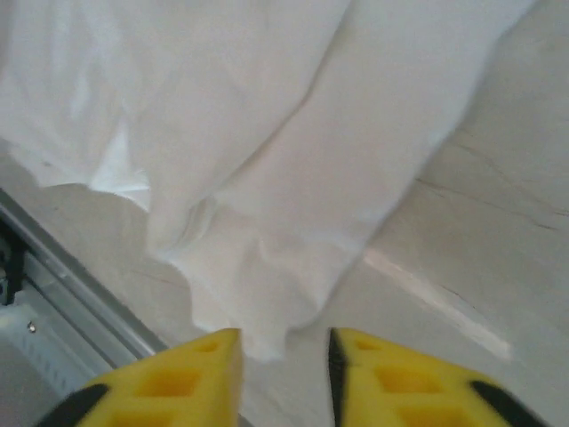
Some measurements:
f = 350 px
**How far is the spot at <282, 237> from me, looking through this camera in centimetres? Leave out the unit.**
14.9

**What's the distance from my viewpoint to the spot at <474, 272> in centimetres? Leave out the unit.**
11.7

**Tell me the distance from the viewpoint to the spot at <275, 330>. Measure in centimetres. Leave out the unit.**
16.4

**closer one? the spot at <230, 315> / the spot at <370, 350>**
spot at <370, 350>

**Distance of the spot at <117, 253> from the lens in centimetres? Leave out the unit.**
20.7

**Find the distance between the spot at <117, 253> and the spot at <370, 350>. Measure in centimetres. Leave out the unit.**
17.5

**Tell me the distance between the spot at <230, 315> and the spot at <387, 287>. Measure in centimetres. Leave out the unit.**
8.1

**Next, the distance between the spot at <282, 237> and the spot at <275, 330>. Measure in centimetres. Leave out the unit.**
4.7

